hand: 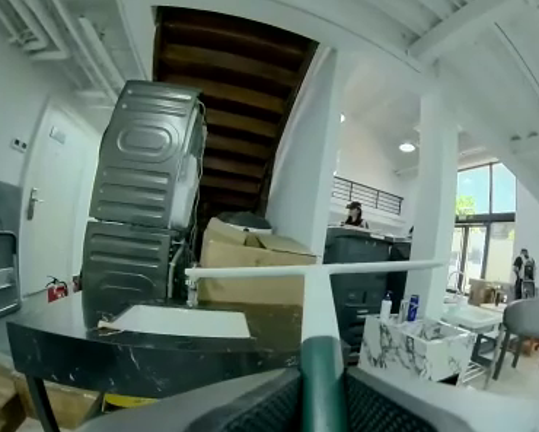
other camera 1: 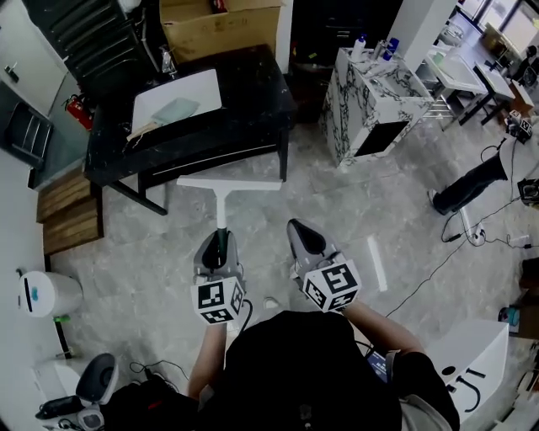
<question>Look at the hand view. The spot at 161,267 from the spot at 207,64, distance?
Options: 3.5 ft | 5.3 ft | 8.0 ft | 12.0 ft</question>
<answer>5.3 ft</answer>
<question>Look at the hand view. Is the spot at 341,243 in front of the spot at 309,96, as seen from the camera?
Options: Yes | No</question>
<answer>Yes</answer>
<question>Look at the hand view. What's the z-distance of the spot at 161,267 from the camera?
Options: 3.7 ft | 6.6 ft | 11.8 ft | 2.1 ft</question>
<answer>3.7 ft</answer>
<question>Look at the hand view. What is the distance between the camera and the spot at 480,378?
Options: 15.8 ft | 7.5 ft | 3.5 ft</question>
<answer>3.5 ft</answer>
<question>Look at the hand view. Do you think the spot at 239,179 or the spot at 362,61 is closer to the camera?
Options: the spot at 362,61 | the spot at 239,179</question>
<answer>the spot at 362,61</answer>
